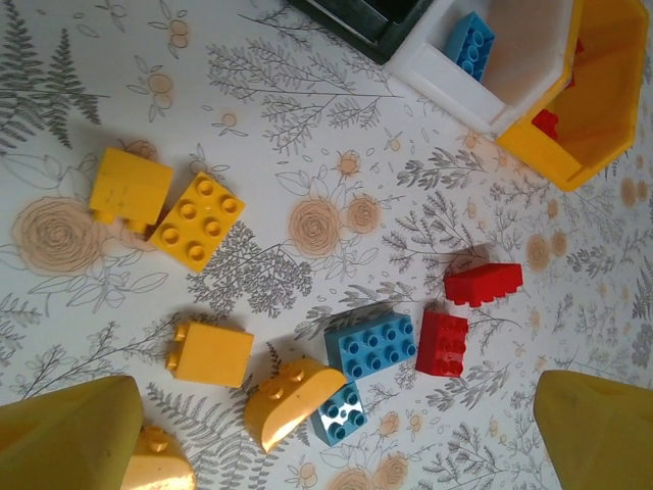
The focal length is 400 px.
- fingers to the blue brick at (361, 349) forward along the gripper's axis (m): 0.142
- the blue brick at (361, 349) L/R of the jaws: right
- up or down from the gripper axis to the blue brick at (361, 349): down
